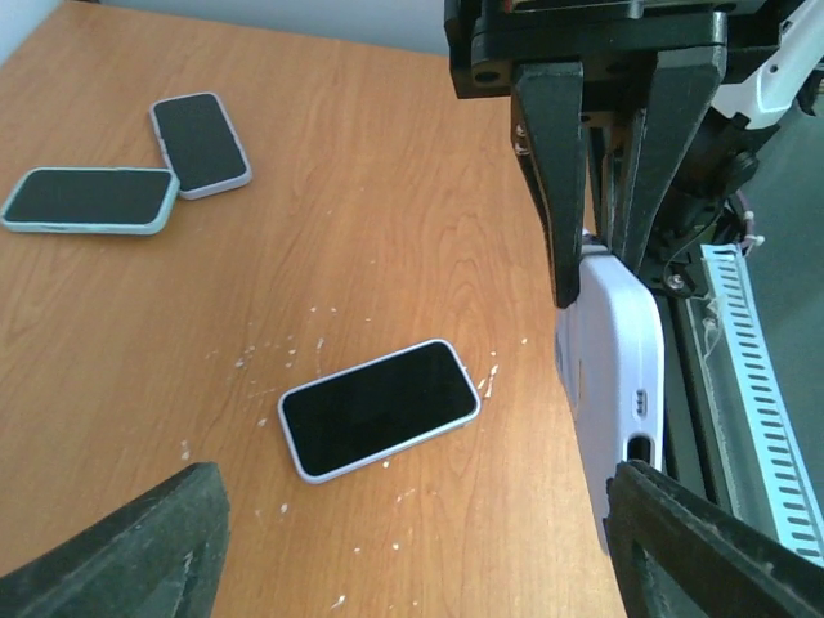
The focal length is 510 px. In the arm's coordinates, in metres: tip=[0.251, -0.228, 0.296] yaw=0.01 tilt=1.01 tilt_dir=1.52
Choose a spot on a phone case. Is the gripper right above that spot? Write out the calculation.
Phone case: at (149, 225)
Where the gripper would land: (376, 594)
Gap right in the picture ≈ -0.219 m
Gap up in the picture ≈ 0.289 m
Picture right, in the arm's axes = (cos(yaw), sin(yaw)) = (cos(0.01), sin(0.01)) = (1.000, 0.010)
Picture up, in the arm's axes = (-sin(yaw), cos(yaw)) = (-0.010, 1.000)
Move = gap right · picture right + gap up · picture up = -0.219 · (1.000, 0.010) + 0.289 · (-0.010, 1.000) = (-0.222, 0.287) m
Goal = tip + move = (0.251, -0.228) + (-0.222, 0.287) = (0.029, 0.059) m
Length of the move = √((-0.222)² + 0.287²) = 0.363 m
Lined up (within 0.02 m)? 0.363 ≥ 0.02, so no
